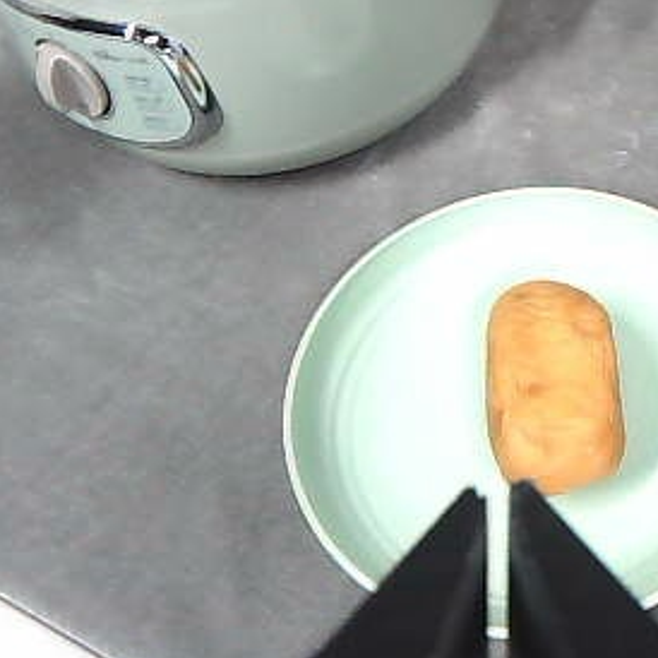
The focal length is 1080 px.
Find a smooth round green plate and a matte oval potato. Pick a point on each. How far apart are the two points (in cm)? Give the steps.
Smooth round green plate: pixel (375, 409), depth ~ 45.5 cm
Matte oval potato: pixel (555, 383), depth ~ 39.8 cm
Difference in the image plane ~ 7.4 cm
Depth difference = 45.5 - 39.8 = 5.7 cm
Distance = sqrt(difference in the image plane**2 + depth difference**2) = sqrt(7.4**2 + 5.7**2) = 9.3 cm
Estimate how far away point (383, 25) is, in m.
0.48
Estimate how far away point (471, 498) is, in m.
0.13
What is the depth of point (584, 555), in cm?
10.6
